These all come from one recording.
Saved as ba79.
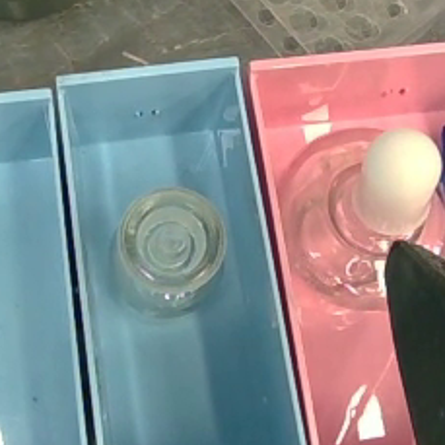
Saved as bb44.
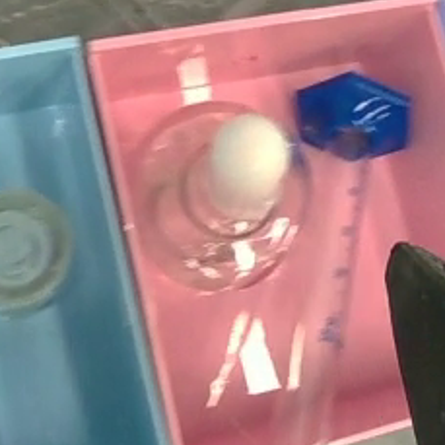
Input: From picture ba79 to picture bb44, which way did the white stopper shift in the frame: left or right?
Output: left
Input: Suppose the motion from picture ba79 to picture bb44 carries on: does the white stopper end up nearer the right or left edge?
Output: left
